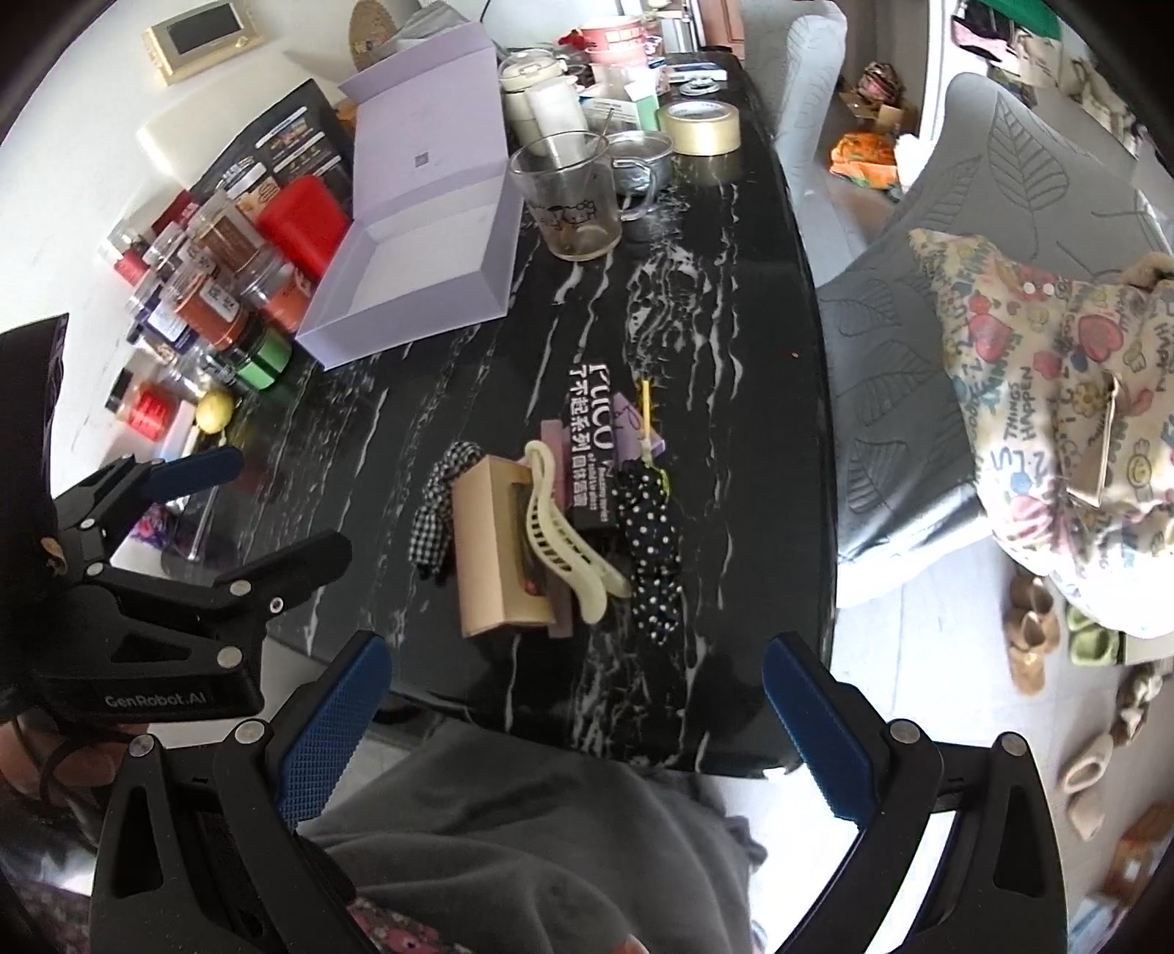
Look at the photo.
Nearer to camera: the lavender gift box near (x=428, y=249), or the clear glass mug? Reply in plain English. The clear glass mug is nearer.
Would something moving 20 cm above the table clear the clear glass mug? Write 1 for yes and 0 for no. 1
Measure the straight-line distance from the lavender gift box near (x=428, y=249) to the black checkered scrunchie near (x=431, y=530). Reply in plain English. Around 37.1 cm, point to point.
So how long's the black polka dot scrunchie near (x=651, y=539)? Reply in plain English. Best guess, 10.2 cm.
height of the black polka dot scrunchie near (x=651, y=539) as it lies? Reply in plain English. It stands 4.7 cm high.
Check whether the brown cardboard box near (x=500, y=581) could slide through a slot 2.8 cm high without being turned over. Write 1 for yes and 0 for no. 0
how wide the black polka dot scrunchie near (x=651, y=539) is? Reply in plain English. 2.7 cm wide.
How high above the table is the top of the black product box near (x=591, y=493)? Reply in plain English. It reaches 3.7 cm.
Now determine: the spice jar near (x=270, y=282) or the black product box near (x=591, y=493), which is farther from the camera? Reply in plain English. I think the spice jar.
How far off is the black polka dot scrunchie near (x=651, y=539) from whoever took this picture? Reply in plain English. That's 23.5 cm.
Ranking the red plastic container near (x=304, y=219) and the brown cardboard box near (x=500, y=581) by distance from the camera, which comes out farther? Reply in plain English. The red plastic container is farther.
